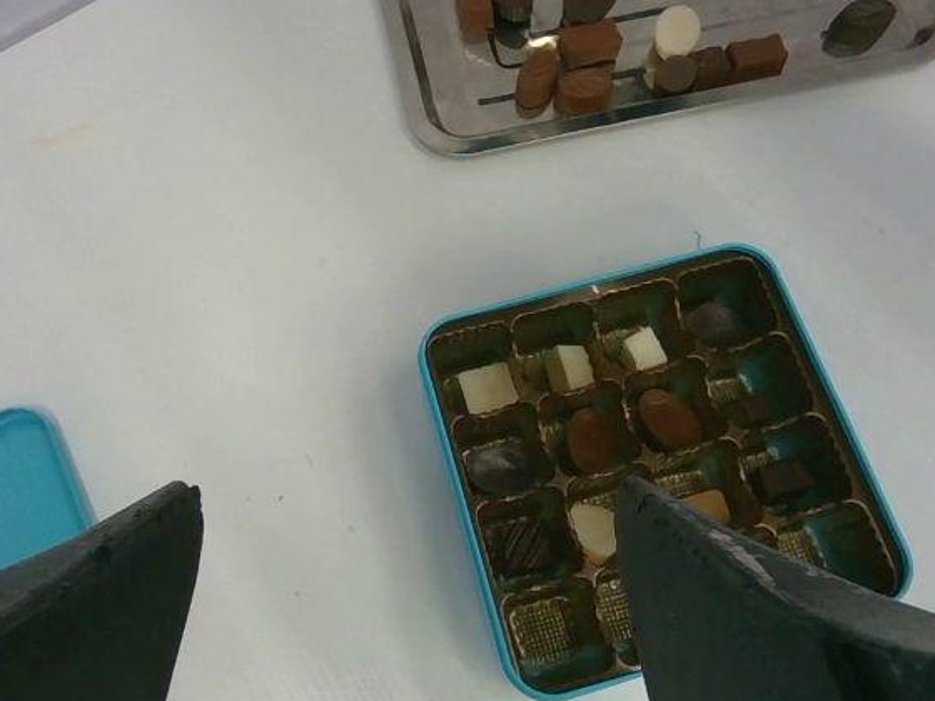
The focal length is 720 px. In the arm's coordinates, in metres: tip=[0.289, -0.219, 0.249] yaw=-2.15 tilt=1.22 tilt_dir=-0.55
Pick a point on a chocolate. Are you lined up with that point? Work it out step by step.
Chocolate: pixel (667, 416)
Where the gripper would land if lowered straight down: (448, 591)
Offset right in the picture ≈ 0.114 m
Offset up in the picture ≈ 0.083 m
Picture right, in the arm's axes = (cos(yaw), sin(yaw)) = (cos(-2.15), sin(-2.15)) = (-0.547, -0.837)
Picture up, in the arm's axes = (-sin(yaw), cos(yaw)) = (0.837, -0.547)
Move = offset right * picture right + offset up * picture up = 0.114 * (-0.547, -0.837) + 0.083 * (0.837, -0.547) = (0.007, -0.141) m
New position = tip + move = (0.289, -0.219) + (0.007, -0.141) = (0.296, -0.360) m
Distance to move = sqrt(0.007^2 + (-0.141)^2) = 0.141 m
Lined up (within 0.02 m)? 0.141 >= 0.02, so no
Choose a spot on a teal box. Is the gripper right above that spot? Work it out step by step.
Teal box: pixel (765, 426)
Where the gripper would land if lowered straight down: (448, 591)
Offset right in the picture ≈ 0.160 m
Offset up in the picture ≈ 0.075 m
Picture right, in the arm's axes = (cos(yaw), sin(yaw)) = (cos(-2.15), sin(-2.15)) = (-0.547, -0.837)
Picture up, in the arm's axes = (-sin(yaw), cos(yaw)) = (0.837, -0.547)
Move = offset right * picture right + offset up * picture up = 0.160 * (-0.547, -0.837) + 0.075 * (0.837, -0.547) = (-0.025, -0.175) m
New position = tip + move = (0.289, -0.219) + (-0.025, -0.175) = (0.264, -0.394) m
Distance to move = sqrt((-0.025)^2 + (-0.175)^2) = 0.177 m
Lined up (within 0.02 m)? 0.177 >= 0.02, so no
